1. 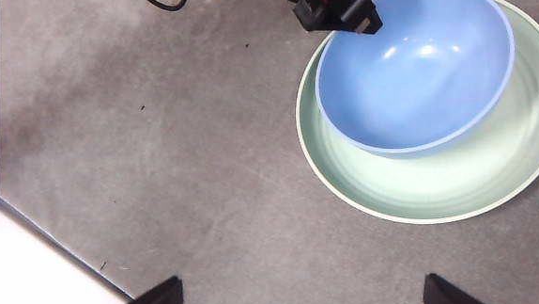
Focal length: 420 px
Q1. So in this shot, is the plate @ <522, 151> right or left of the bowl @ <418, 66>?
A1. right

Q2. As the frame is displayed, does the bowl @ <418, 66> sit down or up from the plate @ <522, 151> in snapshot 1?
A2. up

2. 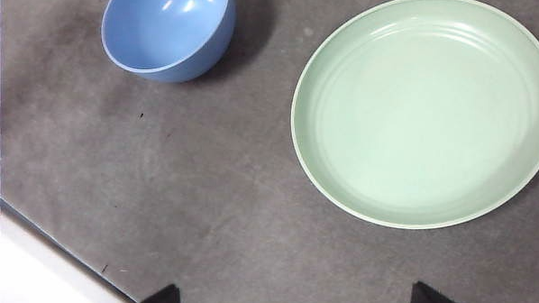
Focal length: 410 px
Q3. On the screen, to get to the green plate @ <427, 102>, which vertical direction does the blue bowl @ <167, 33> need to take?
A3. down

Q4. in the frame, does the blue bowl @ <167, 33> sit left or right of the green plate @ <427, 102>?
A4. left

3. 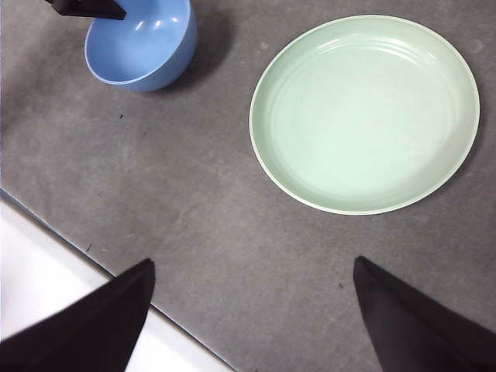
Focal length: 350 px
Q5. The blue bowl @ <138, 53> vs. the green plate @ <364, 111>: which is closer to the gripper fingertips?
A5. green plate

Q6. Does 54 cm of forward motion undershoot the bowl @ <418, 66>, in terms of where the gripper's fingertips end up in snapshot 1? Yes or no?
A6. no

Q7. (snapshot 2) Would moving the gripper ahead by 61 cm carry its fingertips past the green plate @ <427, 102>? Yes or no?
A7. yes

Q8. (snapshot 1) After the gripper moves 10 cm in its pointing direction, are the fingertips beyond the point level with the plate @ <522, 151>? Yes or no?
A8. no

